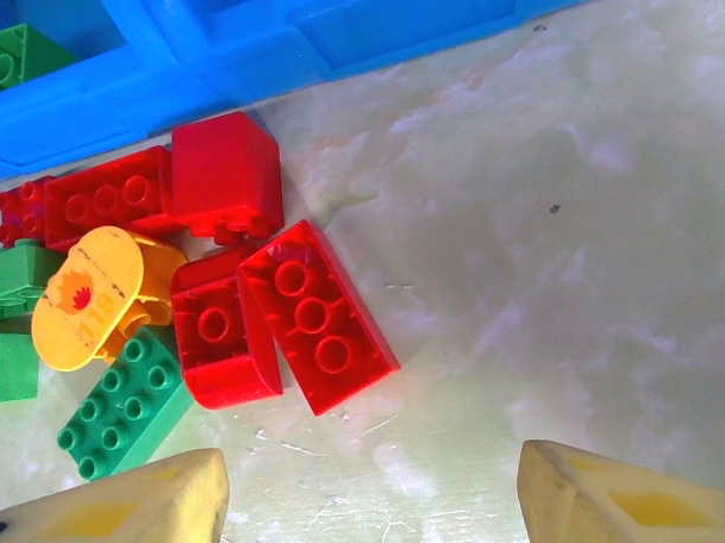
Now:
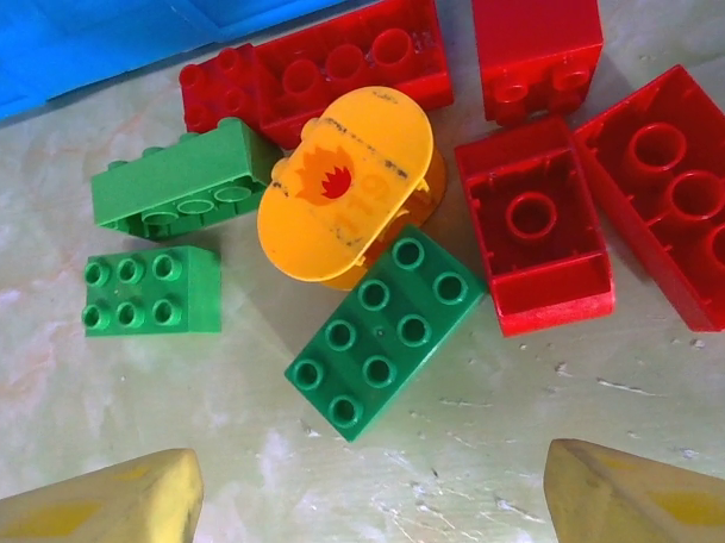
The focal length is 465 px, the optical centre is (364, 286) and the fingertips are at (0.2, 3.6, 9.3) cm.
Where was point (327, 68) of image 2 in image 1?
[94, 203]
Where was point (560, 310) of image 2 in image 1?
[233, 394]
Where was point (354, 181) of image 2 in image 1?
[92, 298]
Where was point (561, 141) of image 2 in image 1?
[232, 270]
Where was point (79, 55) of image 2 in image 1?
out of view
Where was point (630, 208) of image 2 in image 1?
[269, 324]
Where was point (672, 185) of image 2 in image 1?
[297, 307]
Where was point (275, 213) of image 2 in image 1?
[43, 318]
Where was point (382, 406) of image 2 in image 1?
[119, 462]
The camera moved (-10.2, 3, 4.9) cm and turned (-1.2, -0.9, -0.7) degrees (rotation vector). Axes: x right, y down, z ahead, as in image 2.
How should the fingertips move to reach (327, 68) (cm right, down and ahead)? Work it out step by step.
Same point in image 1: (94, 203)
Lens distortion: small
Without the rotation = (94, 203) rotated by (1.2, 0.9, 0.7) degrees = (104, 190)
Disparity in x = 104 - 327 = -223 px
Pixels from centre = 104 - 364 = -260 px
Depth = (focal length * move right - pixels from centre * move ahead) / disparity = (465 * (-10.2) - (-260) * 4.9) / (-223) = (-4743 - (-1274)) / (-223) = -3469 / (-223) = 15.6 cm
Right of the camera = (x - centre x) * depth / focal length = (327 - 364) * 15.6 / 465 = -1.2 cm
Down from the camera = (y - centre y) * depth / focal length = (68 - 286) * 15.6 / 465 = -7.3 cm
From the fingertips = (right, down, depth) - fingertips = (-1.2, -7.3, 15.6) - (0.2, 3.6, 9.3) = (-1.4, -10.9, 6.3) cm
Between the fingers? no
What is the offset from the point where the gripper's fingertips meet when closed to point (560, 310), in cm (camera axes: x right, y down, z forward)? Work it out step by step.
Same point in image 1: (233, 394)
Lens distortion: small
Without the rotation = (233, 394) rotated by (1.2, 0.9, 0.7) degrees = (240, 382)
Disparity in x = 240 - 560 = -320 px
Pixels from centre = 240 - 364 = -124 px
Depth = (focal length * move right - pixels from centre * move ahead) / disparity = (465 * (-10.2) - (-124) * 4.9) / (-320) = (-4743 - (-607.6)) / (-320) = -4135.4 / (-320) = 12.9 cm
Right of the camera = (x - centre x) * depth / focal length = (560 - 364) * 12.9 / 465 = 5.4 cm
Down from the camera = (y - centre y) * depth / focal length = (310 - 286) * 12.9 / 465 = 0.7 cm
From the fingertips = (right, down, depth) - fingertips = (5.4, 0.7, 12.9) - (0.2, 3.6, 9.3) = (5.2, -2.9, 3.6) cm
Between the fingers? no
